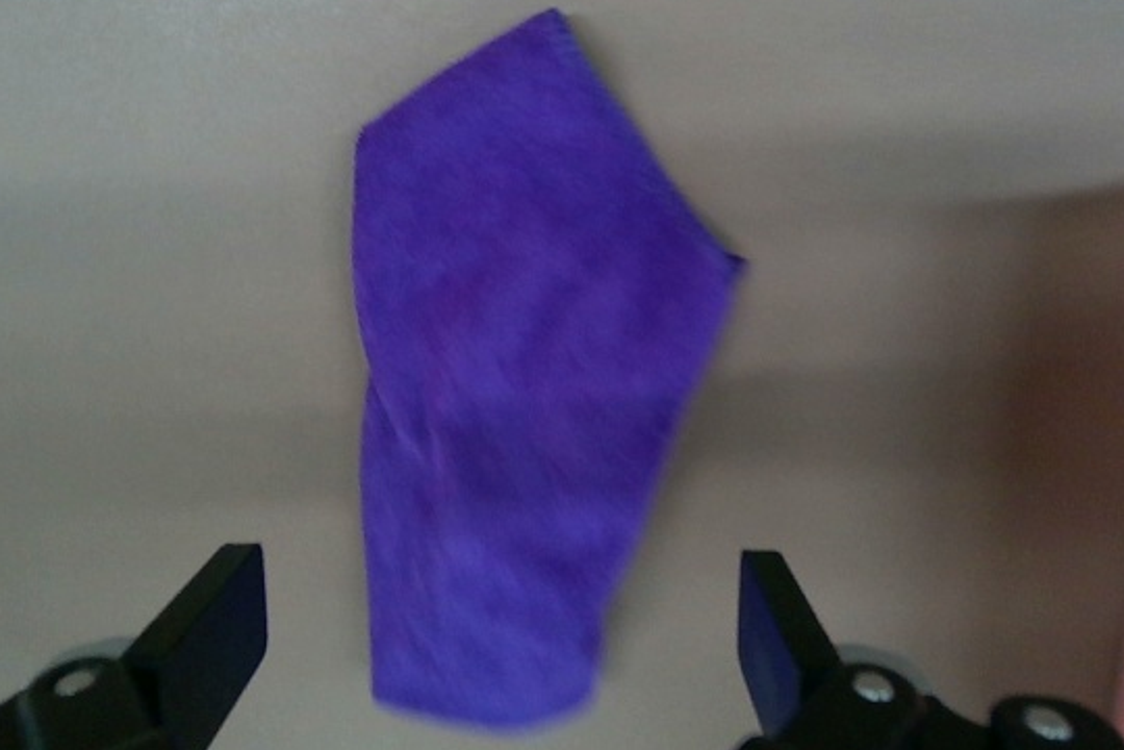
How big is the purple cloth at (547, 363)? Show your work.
Actual span ≈ 23.0 cm
Opposite edges: (547, 13), (547, 717)
Span in the image = 717 - 13 = 704 px
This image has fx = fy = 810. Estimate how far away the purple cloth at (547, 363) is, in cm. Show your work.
Depth = focal length * actual span / span in the image = 810 * 23.0 / 704 = 26.5 cm
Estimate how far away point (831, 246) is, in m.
0.255
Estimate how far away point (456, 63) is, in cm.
24.2
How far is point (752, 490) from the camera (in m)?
0.279
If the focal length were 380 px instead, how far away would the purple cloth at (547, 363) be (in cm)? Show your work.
Depth = focal length * actual span / span in the image = 380 * 23.0 / 704 = 12.4 cm
